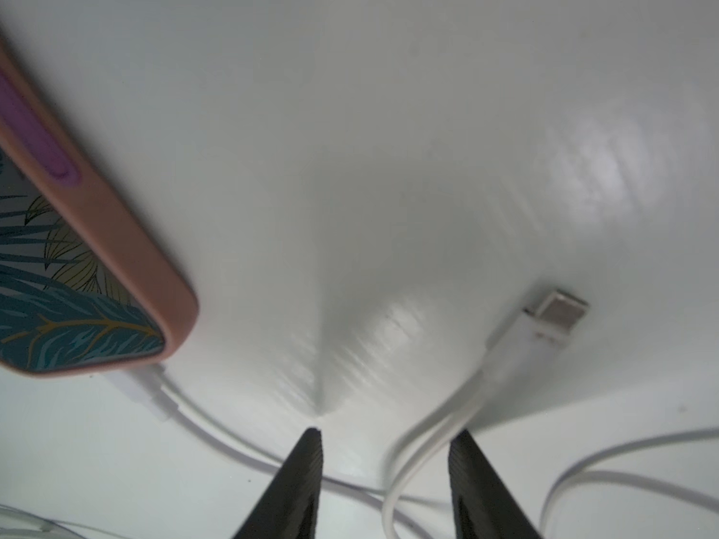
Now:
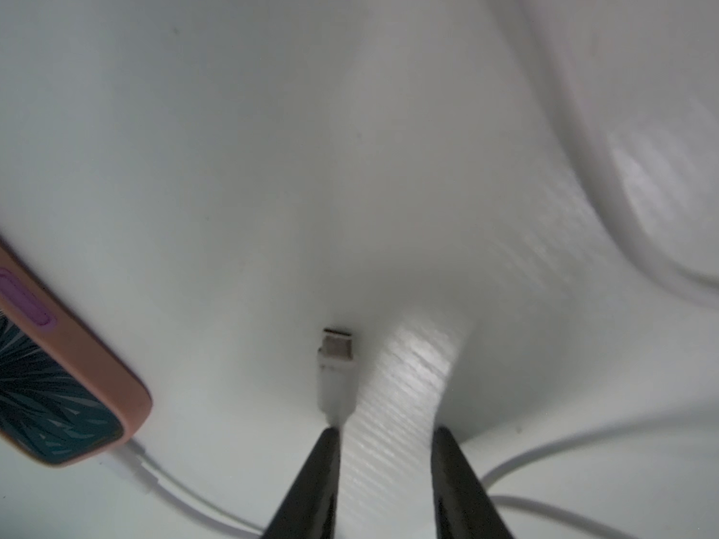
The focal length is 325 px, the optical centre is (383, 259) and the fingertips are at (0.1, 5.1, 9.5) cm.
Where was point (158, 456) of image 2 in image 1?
[180, 378]
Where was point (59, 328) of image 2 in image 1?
[84, 189]
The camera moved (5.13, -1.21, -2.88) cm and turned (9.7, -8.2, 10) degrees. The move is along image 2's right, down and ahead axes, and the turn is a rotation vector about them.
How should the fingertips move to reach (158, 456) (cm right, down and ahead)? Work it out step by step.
In image 1: (180, 378)
Lens distortion: small
Corrected for the turn = (180, 378) rotated by (-9.7, 8.2, -10) degrees = (253, 464)
Parallax in x = 253 - 158 = 95 px
Pixels from centre = 253 - 383 = -130 px
Depth = (focal length × move right - pixels from centre × move ahead) / parallax = (325 × 5.13 - (-130) × (-2.88)) / 95 = (1667.25 - 374.4) / 95 = 1292.85 / 95 = 13.6 cm
Right of the camera ≈ -9.4 cm
Down from the camera ≈ 7.7 cm
From the fingertips = (right, down, depth) - fingertips = (-9.4, 7.7, 13.6) - (0.1, 5.1, 9.5) = (-9.5, 2.6, 4.1) cm
Would closing now pinch that exact spot? no
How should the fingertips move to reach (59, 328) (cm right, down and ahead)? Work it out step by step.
In image 1: (84, 189)
Lens distortion: small
Corrected for the turn = (84, 189) rotated by (-9.7, 8.2, -10) degrees = (160, 292)
Parallax in x = 160 - 59 = 101 px
Pixels from centre = 160 - 383 = -223 px
Depth = (focal length × move right - pixels from centre × move ahead) / parallax = (325 × 5.13 - (-223) × (-2.88)) / 101 = (1667.25 - 642.24) / 101 = 1025.01 / 101 = 10.1 cm
Right of the camera ≈ -10.1 cm
Down from the camera ≈ 2.0 cm
From the fingertips = (right, down, depth) - fingertips = (-10.1, 2.0, 10.1) - (0.1, 5.1, 9.5) = (-10.2, -3.1, 0.6) cm
Would closing now pinch that exact spot? no
